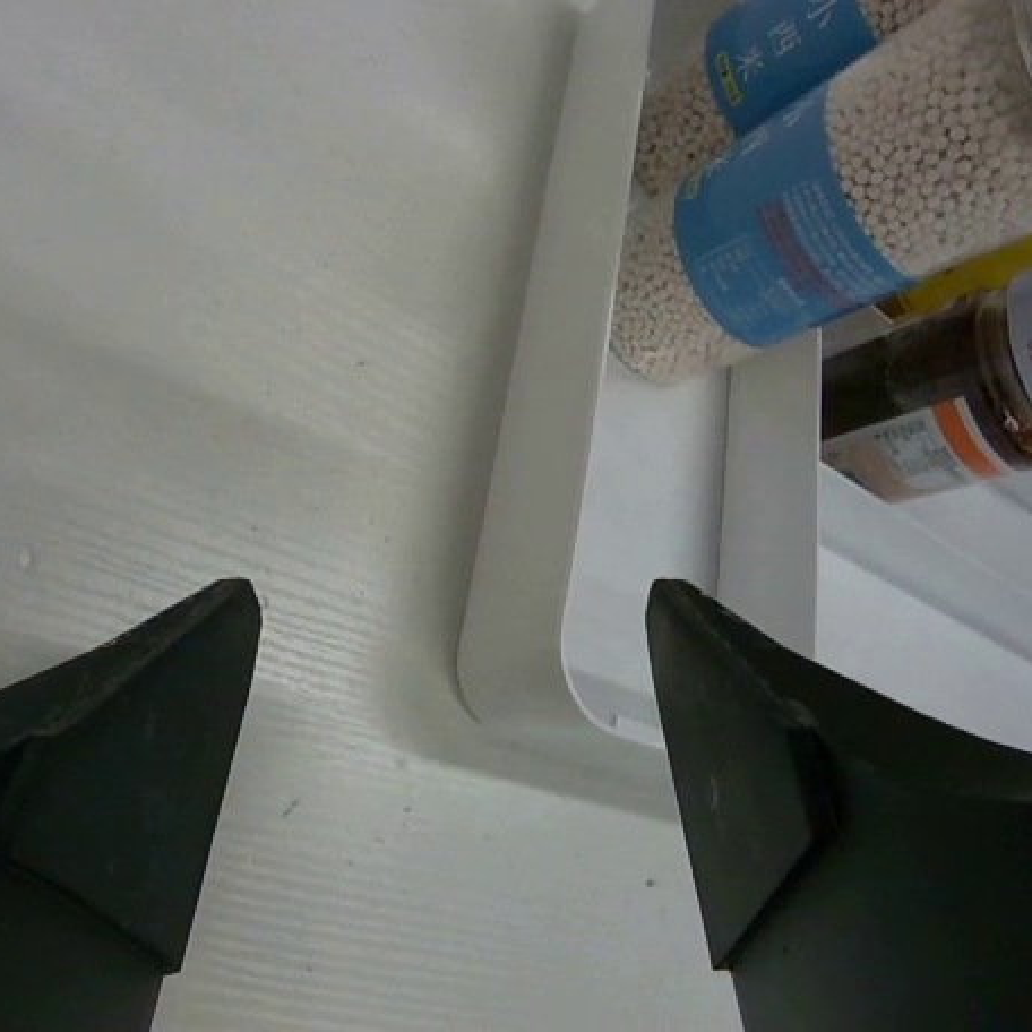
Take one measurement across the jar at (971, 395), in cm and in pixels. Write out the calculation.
Physical size ≈ 5.5 cm
Endpoints: (943, 314), (999, 476)
Size in the image = √((999 - 943)² + (476 - 314)²) = 171 px
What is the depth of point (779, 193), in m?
0.227
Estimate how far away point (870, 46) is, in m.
0.248
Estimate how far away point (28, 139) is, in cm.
19.5
